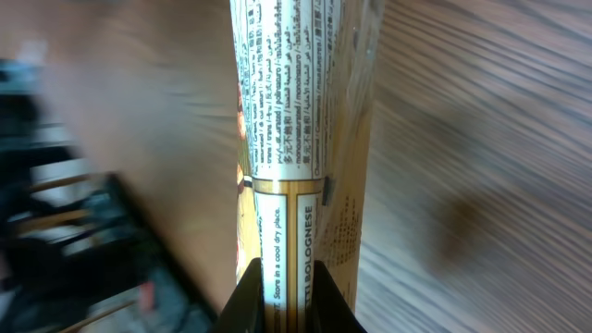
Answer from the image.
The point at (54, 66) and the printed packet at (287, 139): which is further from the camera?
the point at (54, 66)
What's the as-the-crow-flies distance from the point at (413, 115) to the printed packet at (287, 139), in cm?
about 15.1cm
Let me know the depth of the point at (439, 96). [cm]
about 18.4cm
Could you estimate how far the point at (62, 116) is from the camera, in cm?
about 54.3cm
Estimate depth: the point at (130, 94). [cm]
about 39.5cm
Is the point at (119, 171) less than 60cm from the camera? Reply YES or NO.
YES
